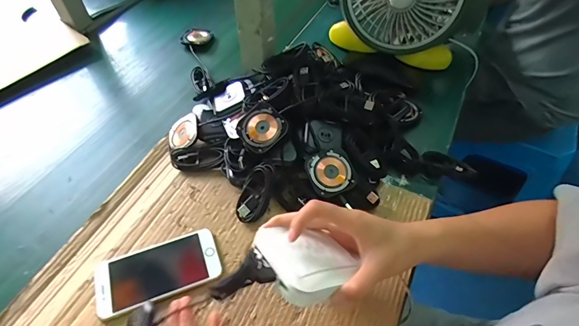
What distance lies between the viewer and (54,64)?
2.119ft

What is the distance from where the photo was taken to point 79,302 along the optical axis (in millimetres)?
379

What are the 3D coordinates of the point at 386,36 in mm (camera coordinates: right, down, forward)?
(181, -234, 636)

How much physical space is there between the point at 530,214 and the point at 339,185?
0.219m

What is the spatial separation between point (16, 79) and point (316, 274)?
0.657 meters

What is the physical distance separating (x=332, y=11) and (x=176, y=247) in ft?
1.971

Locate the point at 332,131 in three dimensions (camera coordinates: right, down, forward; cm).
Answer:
(6.0, -4.5, 48.2)

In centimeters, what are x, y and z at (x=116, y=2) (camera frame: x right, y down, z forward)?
(-41.2, -38.1, 81.6)

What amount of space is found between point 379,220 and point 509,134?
0.693 metres

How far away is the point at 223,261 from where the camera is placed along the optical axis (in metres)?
0.410

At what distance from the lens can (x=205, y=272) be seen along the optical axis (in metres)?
0.394

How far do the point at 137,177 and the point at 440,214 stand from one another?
3.253 feet

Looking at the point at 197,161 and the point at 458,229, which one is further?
the point at 197,161

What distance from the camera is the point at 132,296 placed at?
14.75 inches

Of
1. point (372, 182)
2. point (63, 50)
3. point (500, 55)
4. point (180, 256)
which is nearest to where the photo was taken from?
point (180, 256)

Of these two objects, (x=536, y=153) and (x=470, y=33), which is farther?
(x=536, y=153)

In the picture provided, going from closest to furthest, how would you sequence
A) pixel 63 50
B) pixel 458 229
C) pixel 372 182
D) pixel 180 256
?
pixel 458 229 < pixel 180 256 < pixel 372 182 < pixel 63 50

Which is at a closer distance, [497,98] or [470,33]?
[470,33]

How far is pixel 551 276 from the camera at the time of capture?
1.046 ft

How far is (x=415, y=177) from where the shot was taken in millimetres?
498

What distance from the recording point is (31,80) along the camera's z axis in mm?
624

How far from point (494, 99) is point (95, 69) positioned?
90.9 cm

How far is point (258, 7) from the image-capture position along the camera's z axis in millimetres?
459
